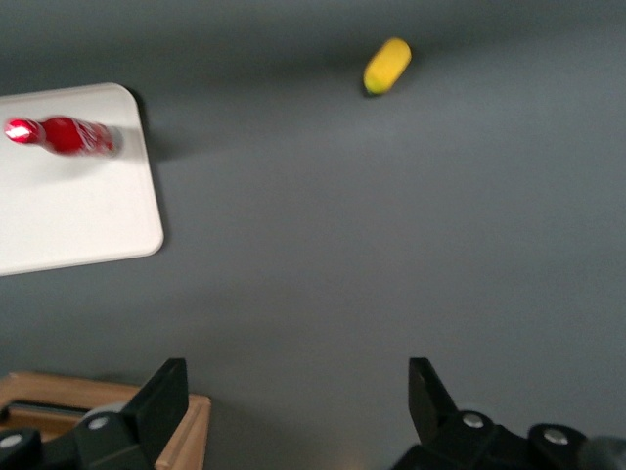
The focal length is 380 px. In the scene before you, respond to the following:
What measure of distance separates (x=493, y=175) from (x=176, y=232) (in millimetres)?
530

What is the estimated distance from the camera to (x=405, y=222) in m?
0.63

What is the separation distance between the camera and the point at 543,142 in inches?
24.41

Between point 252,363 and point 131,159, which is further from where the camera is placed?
point 252,363

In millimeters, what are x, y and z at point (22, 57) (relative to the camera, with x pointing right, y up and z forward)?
(-436, 263, 552)

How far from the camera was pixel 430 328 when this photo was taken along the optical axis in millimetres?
663

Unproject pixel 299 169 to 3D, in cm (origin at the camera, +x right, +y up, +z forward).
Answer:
(-2.8, 10.5, 60.4)

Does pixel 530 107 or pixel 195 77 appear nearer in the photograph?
pixel 195 77

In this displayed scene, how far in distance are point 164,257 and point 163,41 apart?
1.085ft

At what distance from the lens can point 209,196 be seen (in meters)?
0.60

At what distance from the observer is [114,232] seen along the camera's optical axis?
1.972 ft

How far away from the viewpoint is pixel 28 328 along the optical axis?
62.0 centimetres

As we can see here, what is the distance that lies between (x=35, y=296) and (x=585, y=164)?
94.1 centimetres

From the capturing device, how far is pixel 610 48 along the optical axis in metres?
0.60

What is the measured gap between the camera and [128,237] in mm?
604

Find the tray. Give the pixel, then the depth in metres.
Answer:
[68, 211], 0.591 metres

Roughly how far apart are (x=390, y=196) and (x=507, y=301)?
28.4 centimetres
